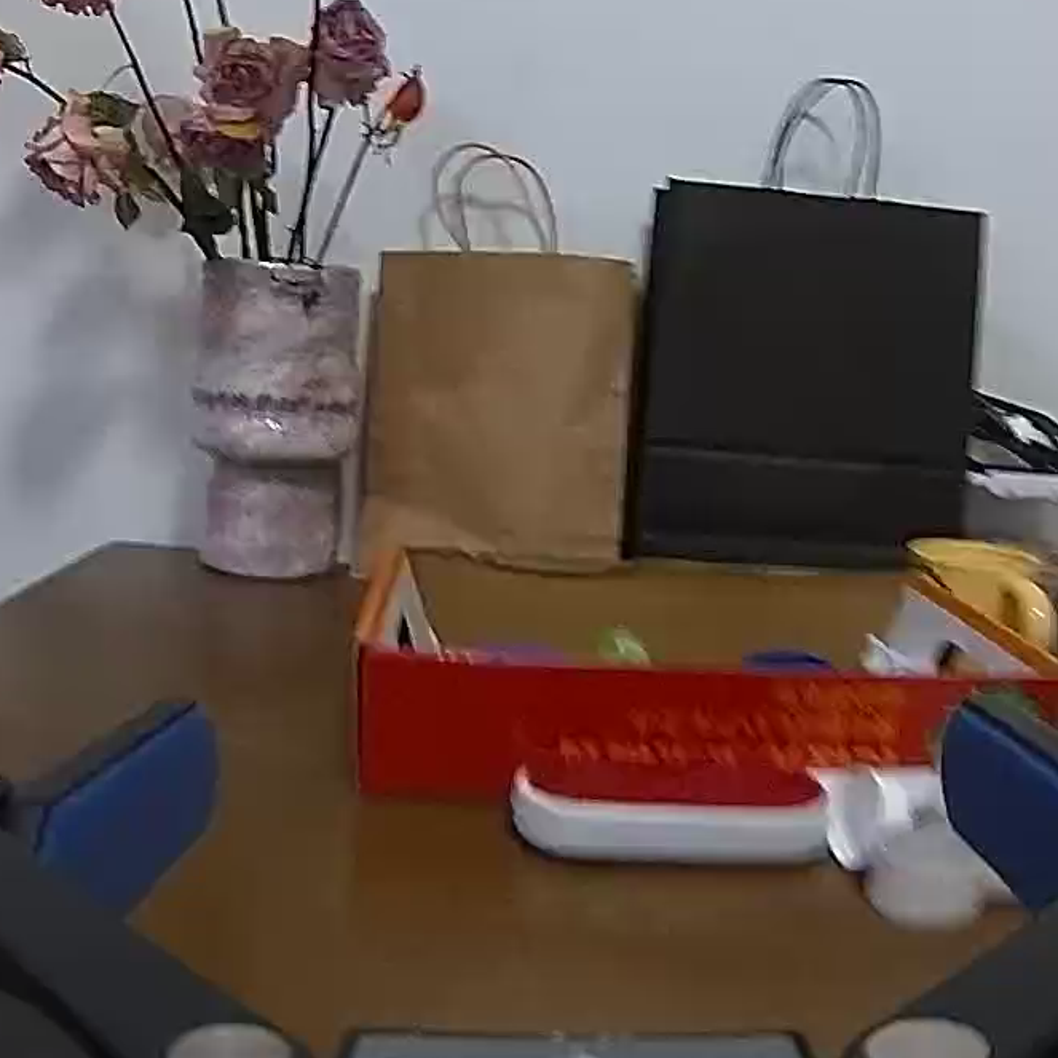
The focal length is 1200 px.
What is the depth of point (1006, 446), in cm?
90.4
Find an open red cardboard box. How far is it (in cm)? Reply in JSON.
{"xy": [671, 722], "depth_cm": 50.7}
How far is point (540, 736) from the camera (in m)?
0.502
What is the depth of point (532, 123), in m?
0.969
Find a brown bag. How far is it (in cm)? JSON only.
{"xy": [501, 402], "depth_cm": 92.1}
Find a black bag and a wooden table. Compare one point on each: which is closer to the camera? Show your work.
Black bag: pixel (805, 372), depth ≈ 87.9 cm
Wooden table: pixel (303, 883), depth ≈ 41.4 cm
Compare the depths: 41.4 < 87.9
Answer: wooden table
